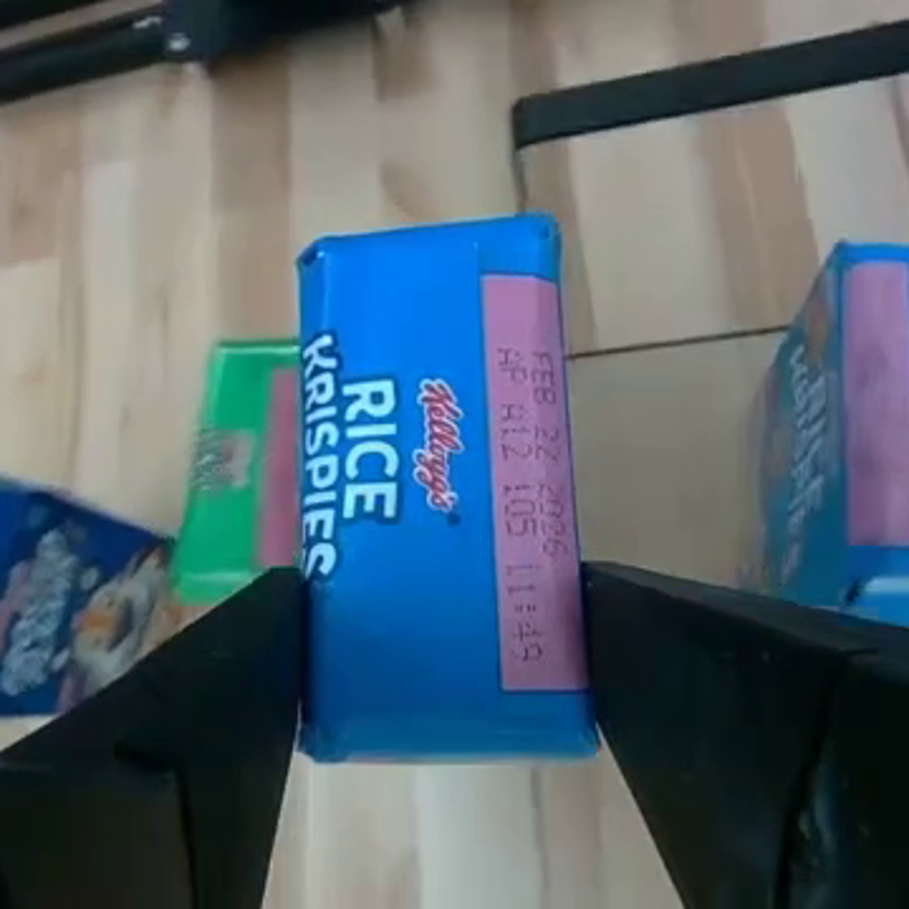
* **the blue cereal box located at column 435, row 488 span:** 7 centimeters
* **width (the blue cereal box located at column 435, row 488):** 3 centimeters
* **measured depth of the blue cereal box located at column 435, row 488:** 10 centimeters
